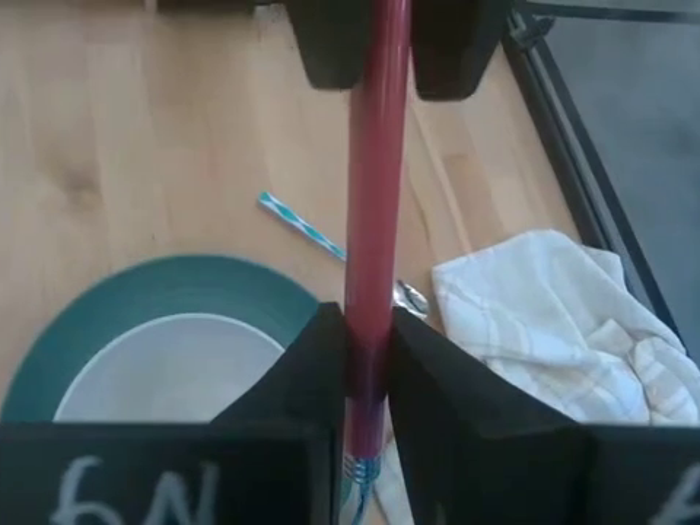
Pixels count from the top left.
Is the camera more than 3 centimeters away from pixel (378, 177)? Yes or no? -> Yes
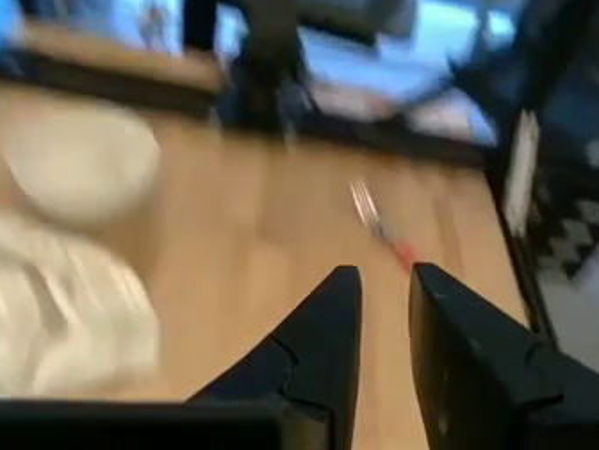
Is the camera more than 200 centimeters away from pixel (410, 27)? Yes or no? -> No
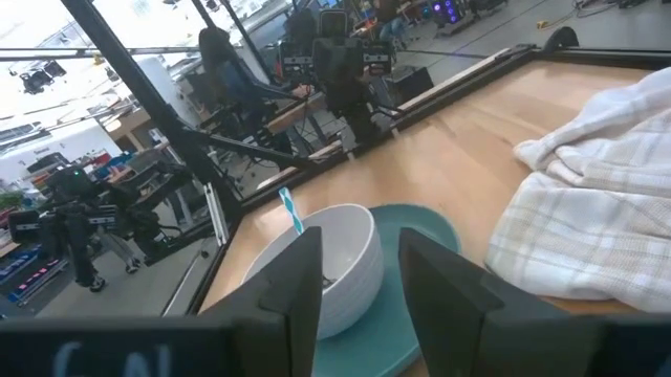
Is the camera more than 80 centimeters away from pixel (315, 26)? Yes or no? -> No
